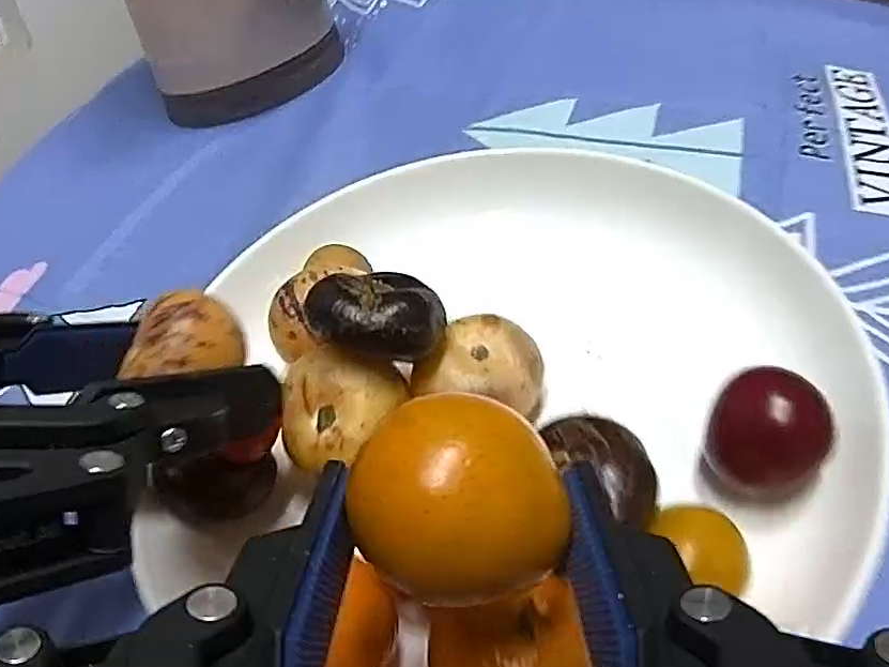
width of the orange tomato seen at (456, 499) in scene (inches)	1.4
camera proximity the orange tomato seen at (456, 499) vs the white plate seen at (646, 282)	orange tomato
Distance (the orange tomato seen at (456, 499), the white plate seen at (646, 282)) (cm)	18.4
